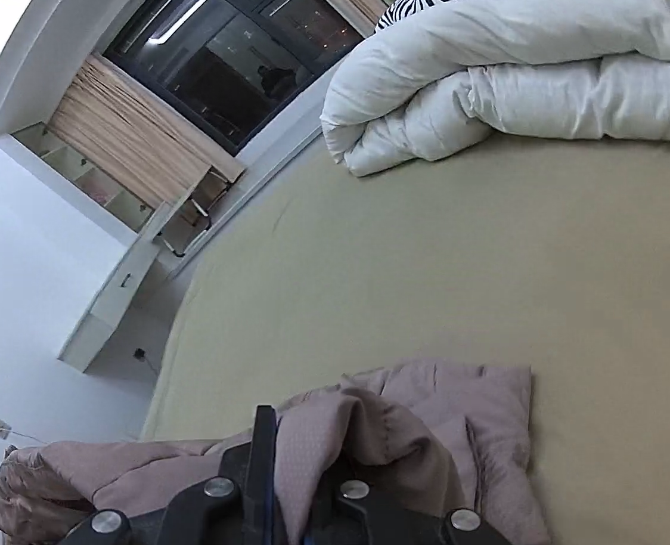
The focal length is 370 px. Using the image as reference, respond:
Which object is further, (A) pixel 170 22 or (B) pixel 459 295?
(A) pixel 170 22

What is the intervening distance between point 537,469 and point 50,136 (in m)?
3.38

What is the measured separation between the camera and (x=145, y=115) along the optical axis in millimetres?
2385

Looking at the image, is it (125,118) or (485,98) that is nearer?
(485,98)

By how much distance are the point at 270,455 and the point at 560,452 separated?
0.27 metres

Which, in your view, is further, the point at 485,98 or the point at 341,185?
the point at 341,185

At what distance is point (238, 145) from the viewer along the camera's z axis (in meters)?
2.93

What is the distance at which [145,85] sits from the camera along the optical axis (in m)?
2.43

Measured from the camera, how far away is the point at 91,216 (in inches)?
81.23

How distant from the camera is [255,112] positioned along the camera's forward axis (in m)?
2.84

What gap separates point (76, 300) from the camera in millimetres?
1917

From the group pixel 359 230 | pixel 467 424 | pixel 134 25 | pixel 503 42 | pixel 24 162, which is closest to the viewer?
pixel 467 424

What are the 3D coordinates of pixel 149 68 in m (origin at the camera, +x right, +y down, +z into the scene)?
(-1.435, -1.761, 2.423)

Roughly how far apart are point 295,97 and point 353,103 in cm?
236.1

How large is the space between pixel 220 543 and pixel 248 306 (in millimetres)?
862

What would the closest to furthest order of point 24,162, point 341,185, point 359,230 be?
point 359,230 < point 341,185 < point 24,162

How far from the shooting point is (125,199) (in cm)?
256.1

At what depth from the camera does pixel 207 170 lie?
2.67m

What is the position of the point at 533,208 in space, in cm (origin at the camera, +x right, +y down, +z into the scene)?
(27.5, -9.4, 44.9)

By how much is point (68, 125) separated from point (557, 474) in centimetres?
334.4

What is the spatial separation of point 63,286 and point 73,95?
160.1 centimetres

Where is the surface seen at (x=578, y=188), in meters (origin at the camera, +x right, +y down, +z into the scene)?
(0.331, -0.123, 0.406)

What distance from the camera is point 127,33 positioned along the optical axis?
2185 mm
